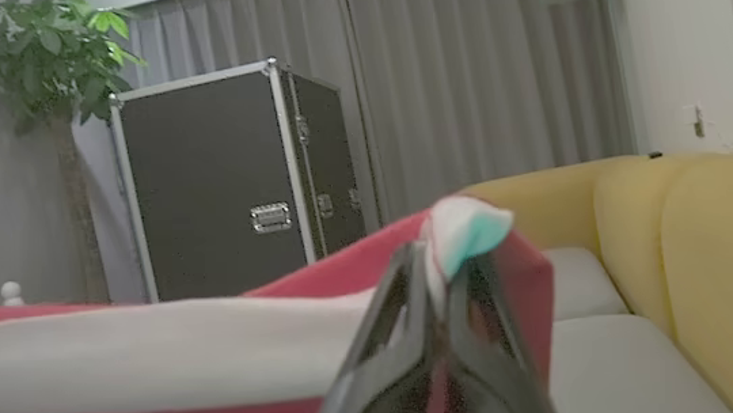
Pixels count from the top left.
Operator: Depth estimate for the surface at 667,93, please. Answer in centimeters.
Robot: 244.8 cm
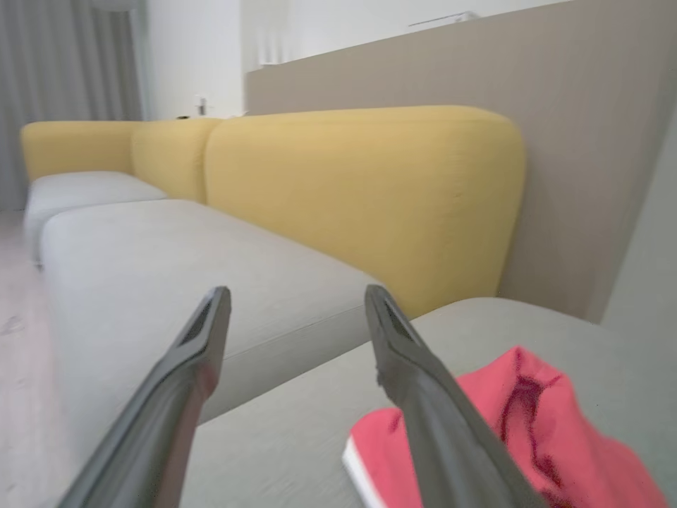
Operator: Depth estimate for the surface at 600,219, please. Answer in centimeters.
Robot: 76.2 cm
